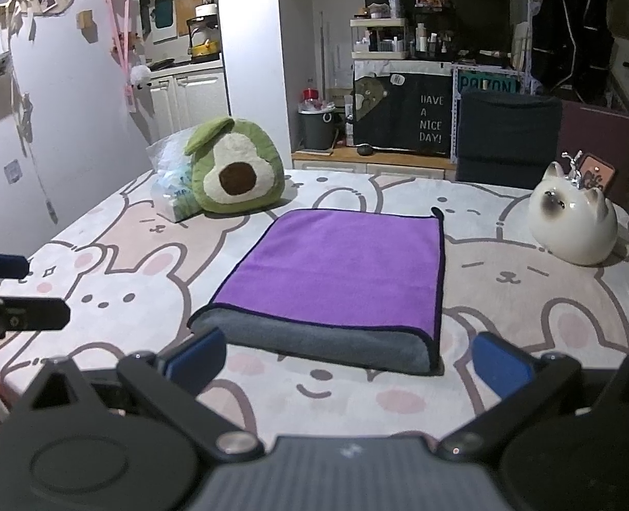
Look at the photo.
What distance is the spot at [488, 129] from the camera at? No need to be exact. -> Around 120 cm
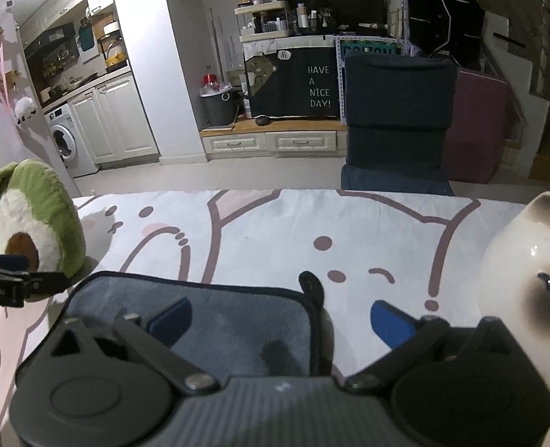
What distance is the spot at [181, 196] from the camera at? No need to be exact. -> Around 40 cm
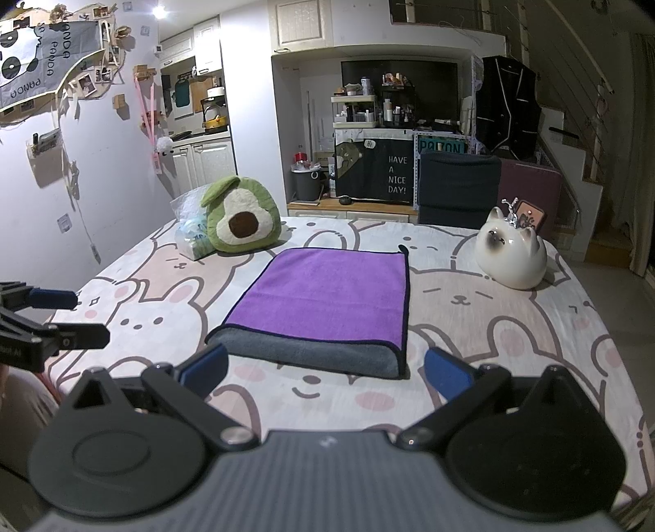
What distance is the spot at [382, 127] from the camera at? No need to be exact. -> Around 207 cm
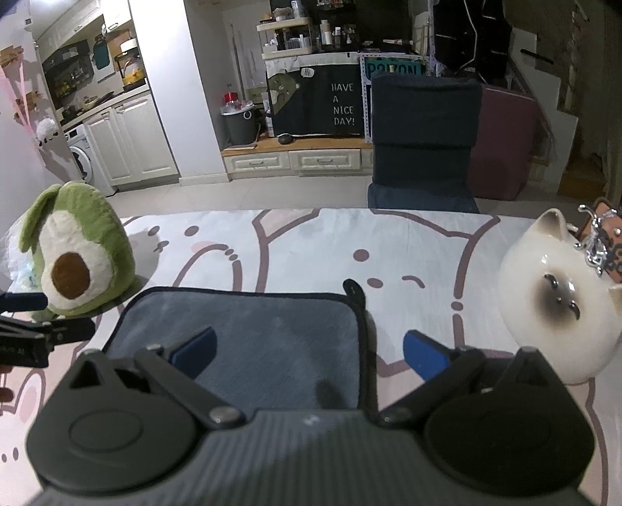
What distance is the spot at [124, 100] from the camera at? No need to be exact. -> Around 163 cm
